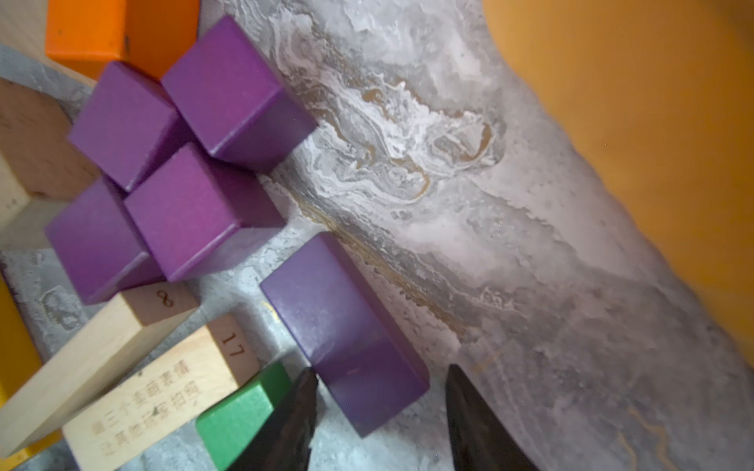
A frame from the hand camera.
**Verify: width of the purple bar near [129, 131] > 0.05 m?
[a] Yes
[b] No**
[b]

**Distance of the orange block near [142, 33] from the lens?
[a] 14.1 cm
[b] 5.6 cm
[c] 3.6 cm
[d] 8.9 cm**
[d]

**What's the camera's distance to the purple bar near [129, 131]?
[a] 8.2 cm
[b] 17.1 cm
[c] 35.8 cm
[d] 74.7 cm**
[a]

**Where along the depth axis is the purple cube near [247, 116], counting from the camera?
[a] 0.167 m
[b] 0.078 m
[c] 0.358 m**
[b]

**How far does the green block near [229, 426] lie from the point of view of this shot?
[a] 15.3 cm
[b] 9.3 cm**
[b]

